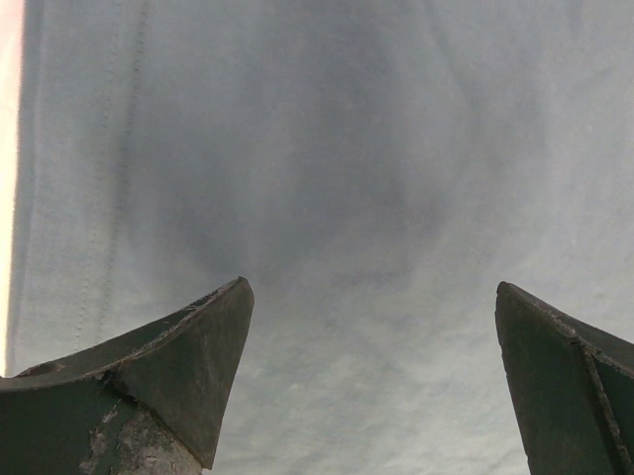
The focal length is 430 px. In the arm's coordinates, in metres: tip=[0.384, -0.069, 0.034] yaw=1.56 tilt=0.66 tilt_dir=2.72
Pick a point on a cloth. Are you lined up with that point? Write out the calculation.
Cloth: at (377, 153)
Going straight down, the gripper lands at: (352, 267)
Gap right in the image ~ 0.009 m
Gap up in the image ~ 0.045 m
Image right, in the arm's axes = (cos(yaw), sin(yaw)) = (cos(1.56), sin(1.56)) = (0.011, 1.000)
Image up, in the arm's axes = (-sin(yaw), cos(yaw)) = (-1.000, 0.011)
Move = gap right * image right + gap up * image up = 0.009 * (0.011, 1.000) + 0.045 * (-1.000, 0.011) = (-0.045, 0.009) m
Target = tip + move = (0.384, -0.069) + (-0.045, 0.009) = (0.339, -0.060) m
Length of the move = sqrt((-0.045)**2 + 0.009**2) = 0.046 m
Lined up (within 0.02 m)? 0.046 >= 0.02, so no
